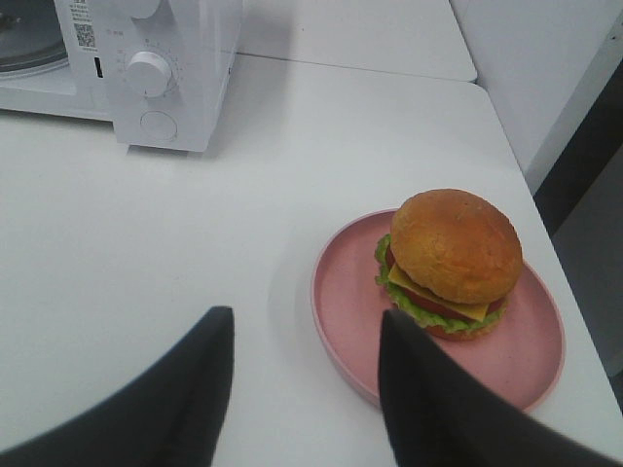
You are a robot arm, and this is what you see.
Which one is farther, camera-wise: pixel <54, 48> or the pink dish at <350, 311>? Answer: pixel <54, 48>
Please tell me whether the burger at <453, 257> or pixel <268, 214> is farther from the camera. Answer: pixel <268, 214>
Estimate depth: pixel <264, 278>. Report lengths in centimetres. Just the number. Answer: 42.1
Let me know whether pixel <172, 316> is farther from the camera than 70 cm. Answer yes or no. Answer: No
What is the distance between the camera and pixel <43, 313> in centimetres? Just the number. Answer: 38.9
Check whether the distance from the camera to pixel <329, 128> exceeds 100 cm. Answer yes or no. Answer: No
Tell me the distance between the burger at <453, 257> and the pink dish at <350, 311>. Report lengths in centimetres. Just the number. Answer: 9.5
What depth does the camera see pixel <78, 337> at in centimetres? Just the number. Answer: 37.7
